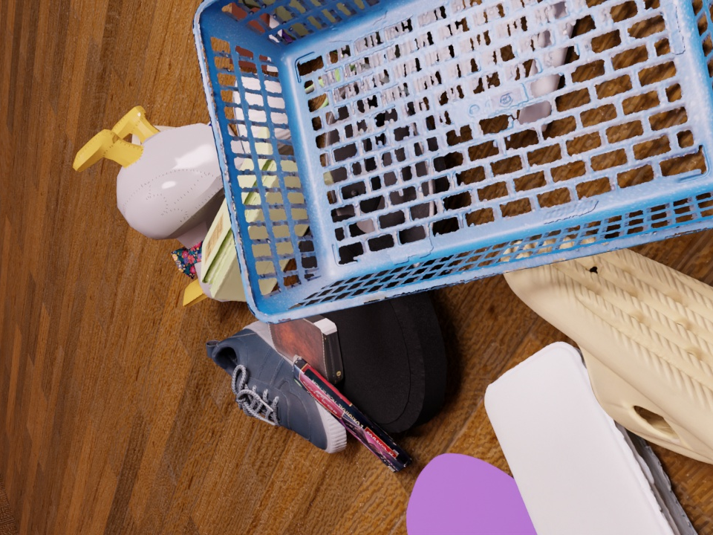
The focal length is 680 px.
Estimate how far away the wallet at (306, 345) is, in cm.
74.3
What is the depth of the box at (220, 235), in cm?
72.1
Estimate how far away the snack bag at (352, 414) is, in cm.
70.0
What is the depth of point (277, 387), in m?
0.767
